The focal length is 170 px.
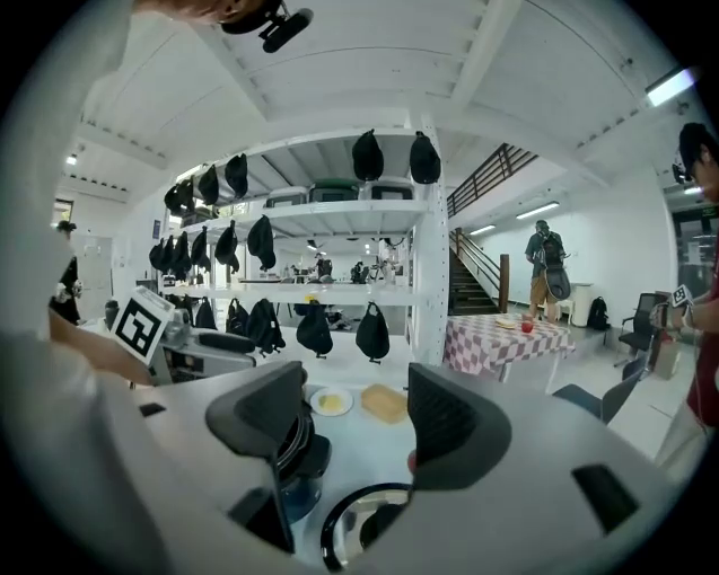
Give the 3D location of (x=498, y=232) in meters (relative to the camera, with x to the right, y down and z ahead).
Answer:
(3.805, -1.470, 3.787)

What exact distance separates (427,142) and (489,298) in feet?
13.240

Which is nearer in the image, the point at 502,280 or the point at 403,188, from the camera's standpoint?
the point at 403,188

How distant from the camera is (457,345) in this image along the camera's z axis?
1.084m

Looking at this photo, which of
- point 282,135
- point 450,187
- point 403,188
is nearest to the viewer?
point 403,188

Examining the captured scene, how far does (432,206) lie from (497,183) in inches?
164.29

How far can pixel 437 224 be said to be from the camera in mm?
692

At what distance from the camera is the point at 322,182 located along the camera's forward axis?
2.884 feet

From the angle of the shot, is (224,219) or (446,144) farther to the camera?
(446,144)

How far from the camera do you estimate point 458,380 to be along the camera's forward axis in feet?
0.210

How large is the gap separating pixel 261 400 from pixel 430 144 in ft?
3.127

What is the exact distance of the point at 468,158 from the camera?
3.129 m

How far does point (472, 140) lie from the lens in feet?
8.170

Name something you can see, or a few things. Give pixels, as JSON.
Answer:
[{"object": "lid", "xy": [356, 527]}, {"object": "cooker", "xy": [296, 457]}]

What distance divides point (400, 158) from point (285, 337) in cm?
147.4

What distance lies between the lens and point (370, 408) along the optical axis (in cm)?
49.9

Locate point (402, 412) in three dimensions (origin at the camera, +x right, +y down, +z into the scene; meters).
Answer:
(0.139, 0.404, 0.475)

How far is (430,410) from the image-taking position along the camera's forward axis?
6.7 centimetres
